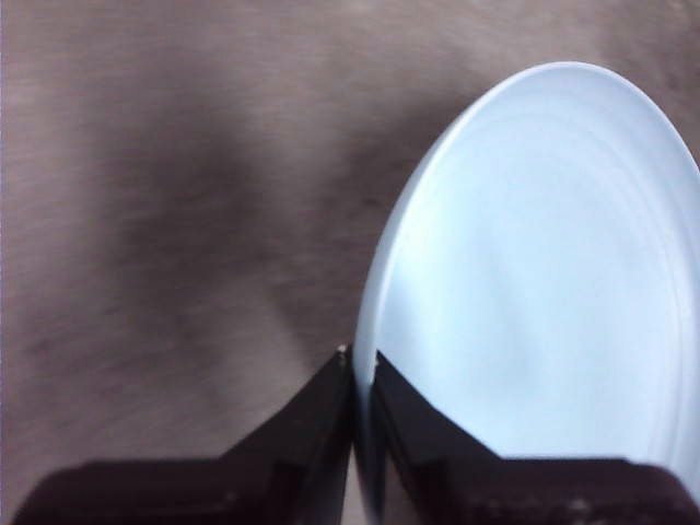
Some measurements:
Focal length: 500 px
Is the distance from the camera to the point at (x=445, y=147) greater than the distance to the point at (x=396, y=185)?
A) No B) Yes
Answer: A)
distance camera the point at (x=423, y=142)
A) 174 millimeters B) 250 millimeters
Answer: B)
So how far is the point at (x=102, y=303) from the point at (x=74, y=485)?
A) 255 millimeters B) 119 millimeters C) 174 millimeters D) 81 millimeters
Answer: C)
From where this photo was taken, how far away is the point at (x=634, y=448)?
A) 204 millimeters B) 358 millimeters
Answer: A)
